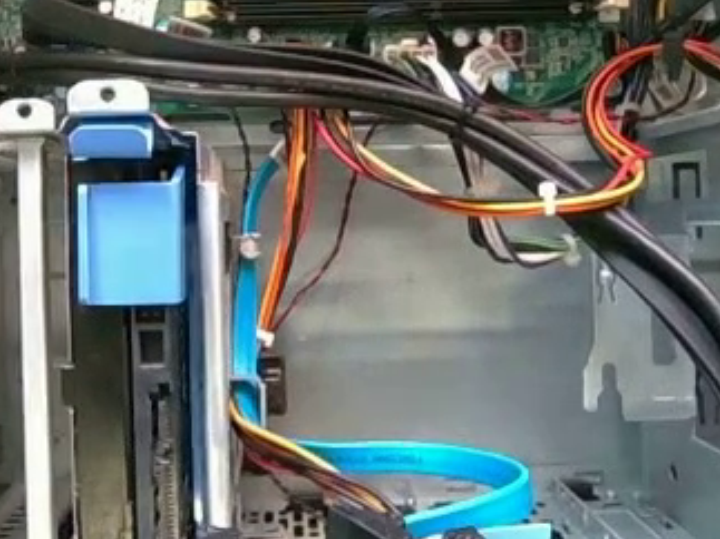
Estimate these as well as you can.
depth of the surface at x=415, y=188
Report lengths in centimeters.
25.6 centimeters
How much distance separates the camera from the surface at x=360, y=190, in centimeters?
34.8 centimeters
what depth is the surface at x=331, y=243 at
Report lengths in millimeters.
348 millimeters
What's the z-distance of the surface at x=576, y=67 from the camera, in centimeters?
33.5 centimeters
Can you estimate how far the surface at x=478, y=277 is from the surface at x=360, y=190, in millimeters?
58 millimeters
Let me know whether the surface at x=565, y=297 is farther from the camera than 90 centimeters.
no
